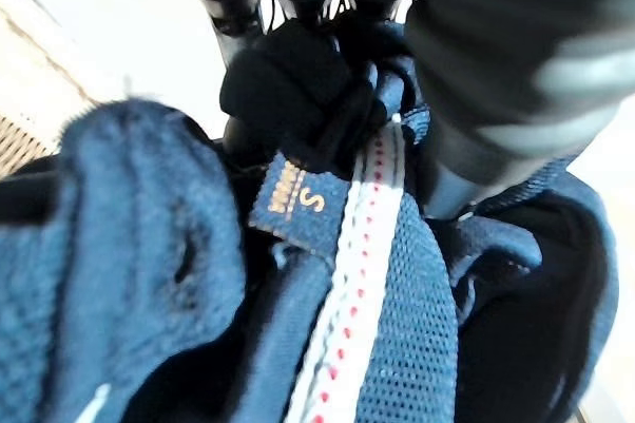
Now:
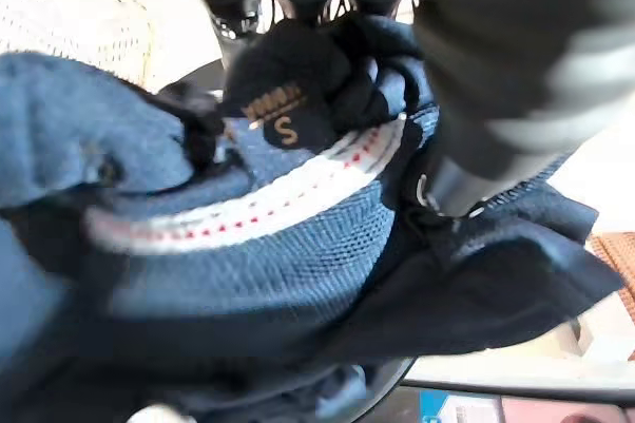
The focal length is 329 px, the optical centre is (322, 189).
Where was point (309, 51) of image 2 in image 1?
moved
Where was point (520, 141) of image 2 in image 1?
on the gripper
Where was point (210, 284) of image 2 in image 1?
out of view
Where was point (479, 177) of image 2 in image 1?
on the gripper
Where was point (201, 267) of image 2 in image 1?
out of view
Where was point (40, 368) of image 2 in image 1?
out of view
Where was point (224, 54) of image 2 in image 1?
on the gripper
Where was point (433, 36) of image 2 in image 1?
on the gripper
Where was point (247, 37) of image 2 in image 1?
on the gripper
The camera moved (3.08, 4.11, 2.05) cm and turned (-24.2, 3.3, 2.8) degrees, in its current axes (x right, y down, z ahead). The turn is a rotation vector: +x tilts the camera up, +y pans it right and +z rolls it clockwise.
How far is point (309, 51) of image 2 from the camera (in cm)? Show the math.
Match in image 1: it moved, so can't triangulate
Estimated depth: about 8.8 cm
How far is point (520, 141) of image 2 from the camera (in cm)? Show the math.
Match in image 1: it moves with the camera, so can't triangulate
Estimated depth: about 6.2 cm
